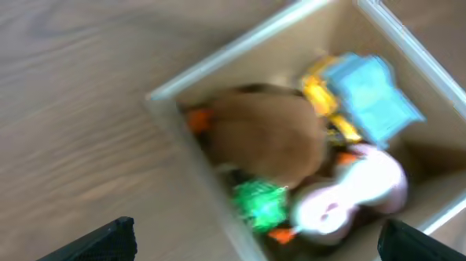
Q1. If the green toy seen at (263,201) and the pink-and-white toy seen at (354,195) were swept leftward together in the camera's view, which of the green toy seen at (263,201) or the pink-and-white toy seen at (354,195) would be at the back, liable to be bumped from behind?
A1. the pink-and-white toy

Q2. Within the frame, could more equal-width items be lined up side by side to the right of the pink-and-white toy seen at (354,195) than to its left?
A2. no

